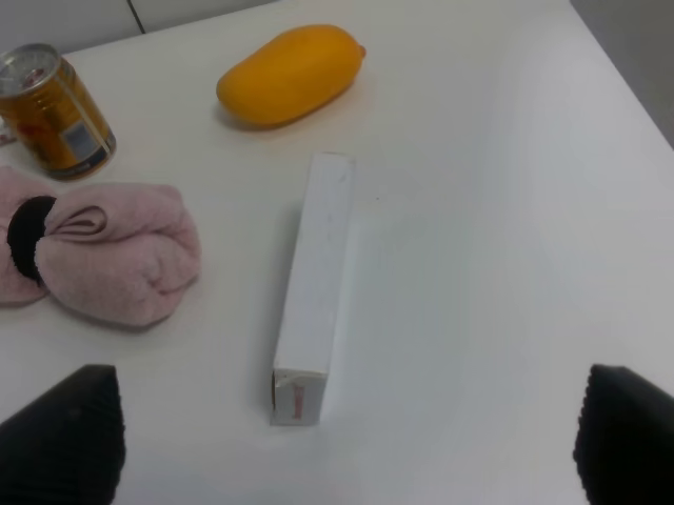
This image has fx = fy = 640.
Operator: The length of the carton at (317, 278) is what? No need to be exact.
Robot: approximately 7 inches
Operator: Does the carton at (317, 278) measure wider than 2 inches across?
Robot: nope
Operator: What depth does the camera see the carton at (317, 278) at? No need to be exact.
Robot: approximately 14 inches
